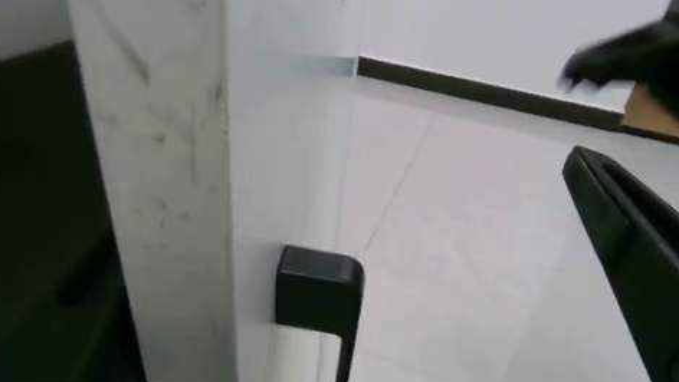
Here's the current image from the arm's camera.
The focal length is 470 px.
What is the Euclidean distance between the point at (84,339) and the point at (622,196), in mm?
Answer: 104 mm
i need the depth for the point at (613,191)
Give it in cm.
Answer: 9.8 cm
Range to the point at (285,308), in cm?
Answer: 11.0 cm
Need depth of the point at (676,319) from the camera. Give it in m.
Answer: 0.078 m
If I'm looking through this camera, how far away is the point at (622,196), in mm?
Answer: 97 mm
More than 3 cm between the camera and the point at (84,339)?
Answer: yes
